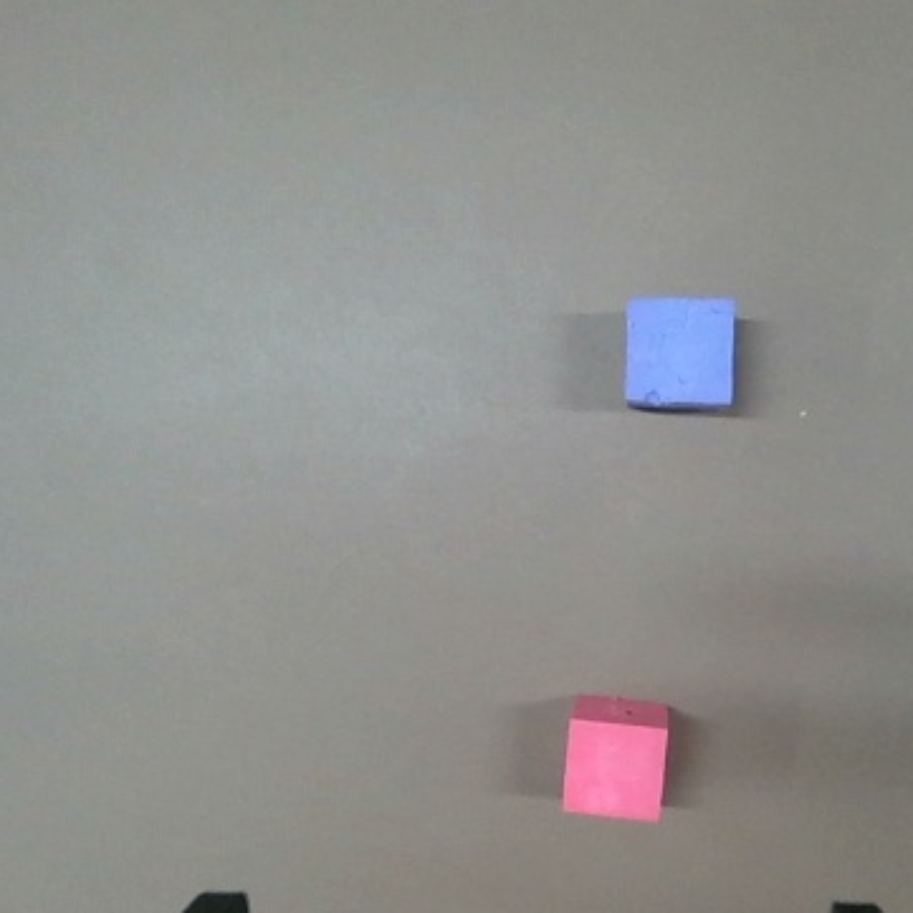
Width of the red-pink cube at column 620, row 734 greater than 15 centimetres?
No
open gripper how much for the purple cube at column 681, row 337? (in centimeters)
A gripper closing on the purple cube at column 681, row 337 needs an opening of about 5.9 centimetres.
